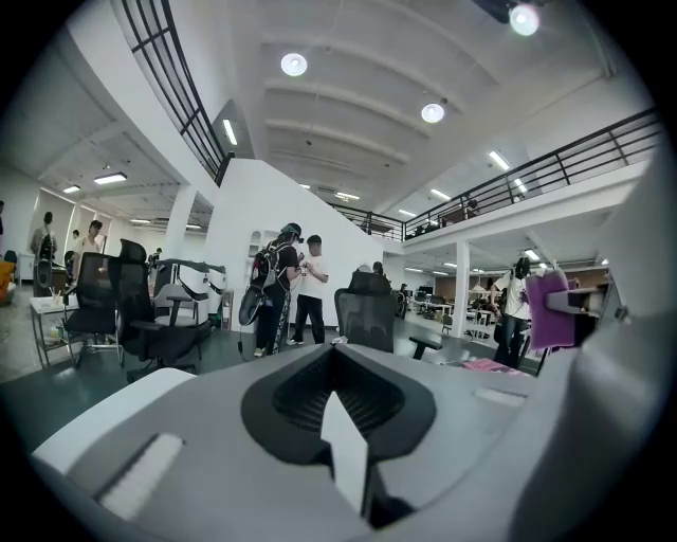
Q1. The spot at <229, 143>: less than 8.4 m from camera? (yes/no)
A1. yes

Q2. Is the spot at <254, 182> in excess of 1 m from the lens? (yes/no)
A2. yes

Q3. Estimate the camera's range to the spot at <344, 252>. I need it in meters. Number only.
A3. 3.44

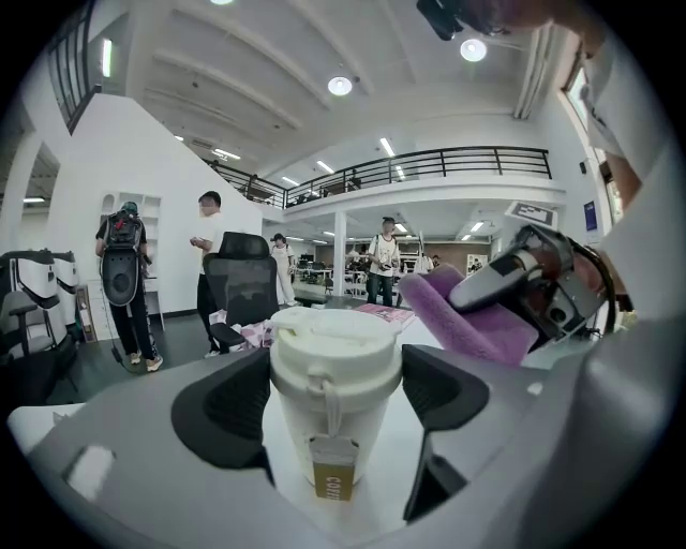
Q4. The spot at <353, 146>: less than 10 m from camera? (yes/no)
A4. yes

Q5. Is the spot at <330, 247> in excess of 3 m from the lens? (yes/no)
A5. yes

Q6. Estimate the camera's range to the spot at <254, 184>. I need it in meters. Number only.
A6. 4.70

